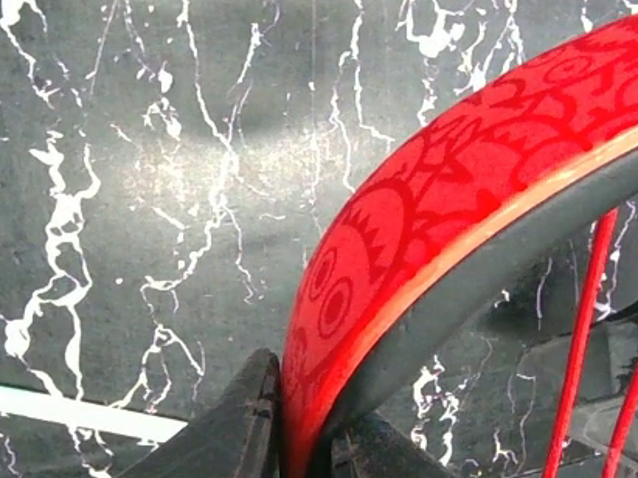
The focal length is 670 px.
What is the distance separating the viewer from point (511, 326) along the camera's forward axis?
434 millimetres

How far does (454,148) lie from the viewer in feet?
0.32

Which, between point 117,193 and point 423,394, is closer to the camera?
point 117,193

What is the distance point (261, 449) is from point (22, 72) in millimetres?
251

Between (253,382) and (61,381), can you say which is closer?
(253,382)

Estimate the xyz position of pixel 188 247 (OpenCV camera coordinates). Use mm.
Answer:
(-66, 5, 341)

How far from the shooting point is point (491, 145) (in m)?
0.09

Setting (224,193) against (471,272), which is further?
(224,193)

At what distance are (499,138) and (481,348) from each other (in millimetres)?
360

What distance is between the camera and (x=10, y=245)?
12.29 inches

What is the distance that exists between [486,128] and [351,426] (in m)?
0.05

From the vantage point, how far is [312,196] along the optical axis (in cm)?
35.3

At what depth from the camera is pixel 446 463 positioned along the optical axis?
46.7 centimetres

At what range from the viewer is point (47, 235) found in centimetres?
31.6

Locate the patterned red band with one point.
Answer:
(534, 135)

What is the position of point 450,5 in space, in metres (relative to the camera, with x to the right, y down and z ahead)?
(0.065, -0.114, 0.337)

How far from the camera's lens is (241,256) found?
35.3 cm

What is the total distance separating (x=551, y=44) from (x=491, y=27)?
0.04 meters
